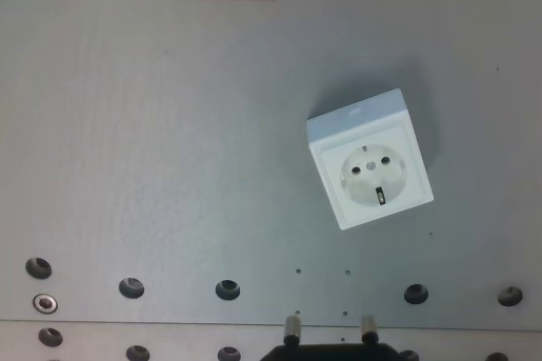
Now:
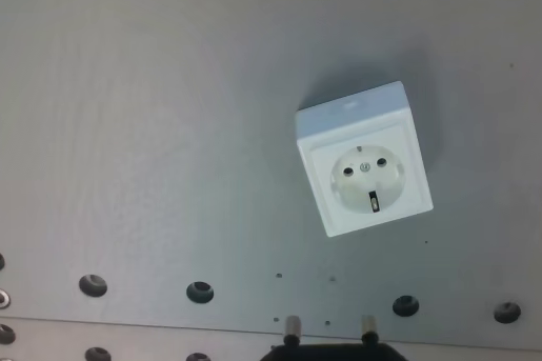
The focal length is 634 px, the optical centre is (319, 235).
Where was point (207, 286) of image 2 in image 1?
[234, 284]
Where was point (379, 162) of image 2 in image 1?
[383, 161]
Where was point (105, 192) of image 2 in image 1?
[140, 201]
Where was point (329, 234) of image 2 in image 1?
[342, 227]
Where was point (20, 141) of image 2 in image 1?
[64, 160]
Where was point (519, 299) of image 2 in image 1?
[519, 283]
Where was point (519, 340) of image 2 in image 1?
[523, 322]
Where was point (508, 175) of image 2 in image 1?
[502, 168]
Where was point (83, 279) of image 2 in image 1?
[122, 282]
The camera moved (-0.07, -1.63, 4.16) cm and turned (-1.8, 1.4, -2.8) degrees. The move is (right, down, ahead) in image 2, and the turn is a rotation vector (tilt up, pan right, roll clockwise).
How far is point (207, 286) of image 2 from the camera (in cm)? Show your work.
In image 1: (234, 284)
Lens distortion: small
With the camera's turn undone = (234, 284) rotated by (1.8, -1.4, 2.8) degrees = (217, 260)
Parallax in y = 260 − 286 = -26 px
Pixels from centre = 260 − 235 = 25 px
Depth = (focal length × move down − pixels from centre × move ahead) ÷ parallax = (634 × (-1.63) − 25 × 4.16) ÷ (-26) = (-1033.42 − 104) ÷ (-26) = -1137.42 ÷ (-26) = 43.7 cm
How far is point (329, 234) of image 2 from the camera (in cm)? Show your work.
In image 1: (342, 227)
Lens distortion: small
With the camera's turn undone = (342, 227) rotated by (1.8, -1.4, 2.8) degrees = (327, 208)
Parallax in y = 208 − 234 = -26 px
Pixels from centre = 208 − 235 = -27 px
Depth = (focal length × move down − pixels from centre × move ahead) ÷ parallax = (634 × (-1.63) − (-27) × 4.16) ÷ (-26) = (-1033.42 − (-112.32)) ÷ (-26) = -921.1 ÷ (-26) = 35.4 cm
